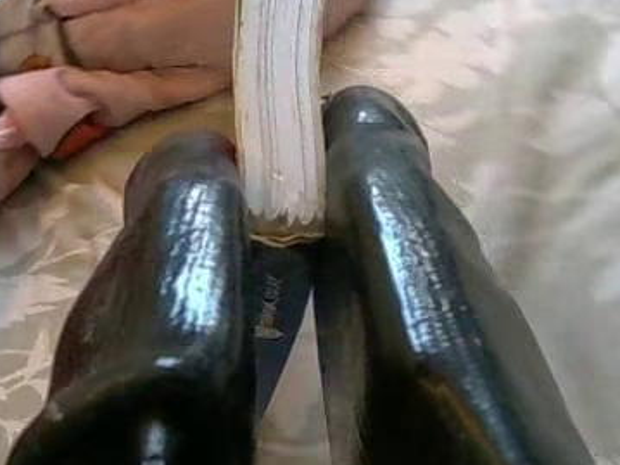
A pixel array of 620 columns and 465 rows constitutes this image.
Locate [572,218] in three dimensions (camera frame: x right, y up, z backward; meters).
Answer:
(0.107, 0.006, -0.290)

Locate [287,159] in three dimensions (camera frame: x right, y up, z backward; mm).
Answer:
(-3, 8, -78)

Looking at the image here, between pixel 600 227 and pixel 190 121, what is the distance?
9.24 inches

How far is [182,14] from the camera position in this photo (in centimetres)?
38.5

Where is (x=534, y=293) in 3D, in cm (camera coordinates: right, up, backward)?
(8.7, -2.4, -27.6)

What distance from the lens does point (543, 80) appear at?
1.109ft

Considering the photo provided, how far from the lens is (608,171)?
0.973ft

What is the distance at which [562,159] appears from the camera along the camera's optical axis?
0.308 metres

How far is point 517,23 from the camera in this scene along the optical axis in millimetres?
368

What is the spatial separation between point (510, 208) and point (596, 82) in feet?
0.260

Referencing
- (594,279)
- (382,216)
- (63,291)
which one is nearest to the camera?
(382,216)

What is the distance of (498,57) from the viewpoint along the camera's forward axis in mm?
357

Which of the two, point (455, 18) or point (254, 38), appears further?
point (455, 18)

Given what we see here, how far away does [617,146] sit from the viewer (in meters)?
0.303

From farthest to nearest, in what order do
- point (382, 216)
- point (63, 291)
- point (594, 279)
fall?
1. point (63, 291)
2. point (594, 279)
3. point (382, 216)

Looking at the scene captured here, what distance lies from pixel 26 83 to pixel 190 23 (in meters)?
0.112

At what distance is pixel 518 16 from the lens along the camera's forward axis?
14.60 inches

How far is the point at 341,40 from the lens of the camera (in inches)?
16.09

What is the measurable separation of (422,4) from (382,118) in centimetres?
34.8

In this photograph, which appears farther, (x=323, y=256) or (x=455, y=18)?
(x=455, y=18)

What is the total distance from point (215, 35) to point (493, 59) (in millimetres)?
154

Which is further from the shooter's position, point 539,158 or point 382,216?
point 539,158

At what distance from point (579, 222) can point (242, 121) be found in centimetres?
23.9
